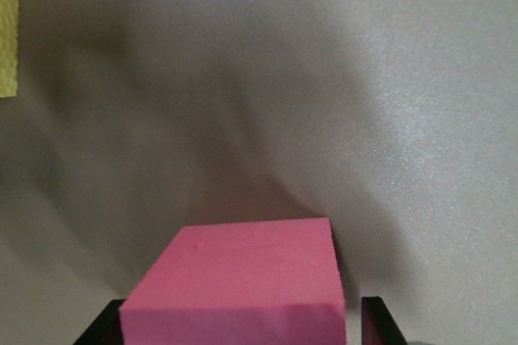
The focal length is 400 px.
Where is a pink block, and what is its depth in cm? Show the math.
Location: (234, 318)
Edge pixels: (120, 316), (343, 310)
Span in pixels = sqrt((343 - 120)^2 + (316 - 310)^2) = 223 px
Real span: about 5.7 cm
Distance from the camera = focal length * real span / span in pixels = 400 * 5.7 / 223 = 10.2 cm
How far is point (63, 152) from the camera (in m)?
0.157
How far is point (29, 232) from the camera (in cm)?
16.5
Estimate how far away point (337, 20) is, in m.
0.138
